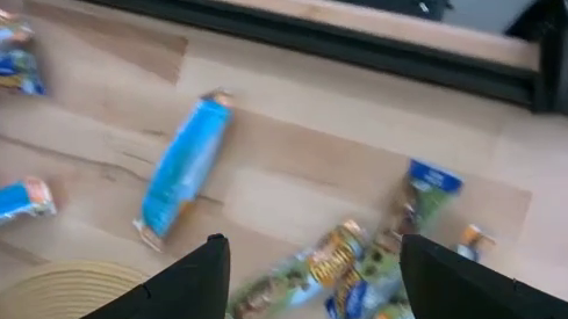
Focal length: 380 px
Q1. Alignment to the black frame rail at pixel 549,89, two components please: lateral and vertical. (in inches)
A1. right: 5.8, up: 1.3

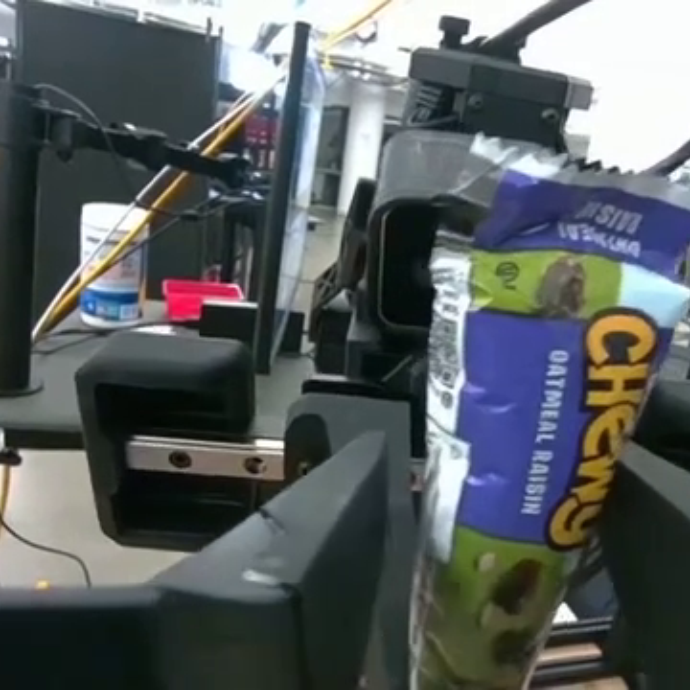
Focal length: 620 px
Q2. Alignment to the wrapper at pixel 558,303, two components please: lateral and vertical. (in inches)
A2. right: 0.2, up: 1.4

